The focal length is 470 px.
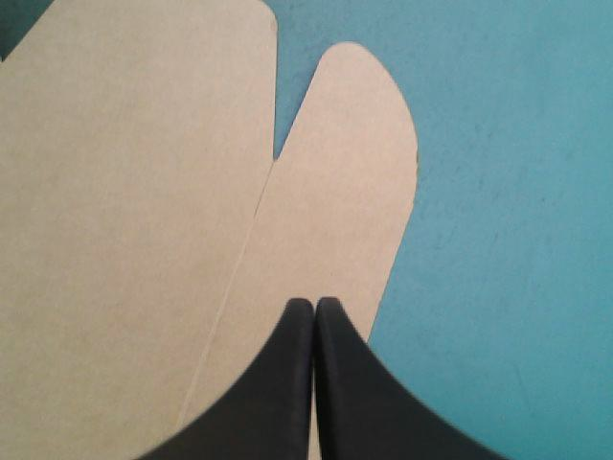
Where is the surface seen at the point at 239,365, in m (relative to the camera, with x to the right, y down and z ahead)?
(-0.043, 0.103, 0.310)

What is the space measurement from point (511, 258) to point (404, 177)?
0.308 feet

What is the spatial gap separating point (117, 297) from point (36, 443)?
3.84 inches

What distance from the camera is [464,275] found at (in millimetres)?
329

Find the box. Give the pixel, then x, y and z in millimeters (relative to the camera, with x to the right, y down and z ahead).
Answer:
[125, 241], at (-116, 21, 307)

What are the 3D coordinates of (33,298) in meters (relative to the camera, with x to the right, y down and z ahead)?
(-0.170, 0.056, 0.297)

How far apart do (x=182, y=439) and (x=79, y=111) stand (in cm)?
29.2

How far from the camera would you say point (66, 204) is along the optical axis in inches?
11.96

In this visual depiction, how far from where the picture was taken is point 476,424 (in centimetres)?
32.5

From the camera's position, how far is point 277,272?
31.6 centimetres

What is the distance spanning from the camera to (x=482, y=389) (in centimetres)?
32.6

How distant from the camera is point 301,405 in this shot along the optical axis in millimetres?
73

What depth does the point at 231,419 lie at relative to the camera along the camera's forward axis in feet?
0.23

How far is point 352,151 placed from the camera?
0.33 meters

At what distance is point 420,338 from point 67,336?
0.750 ft
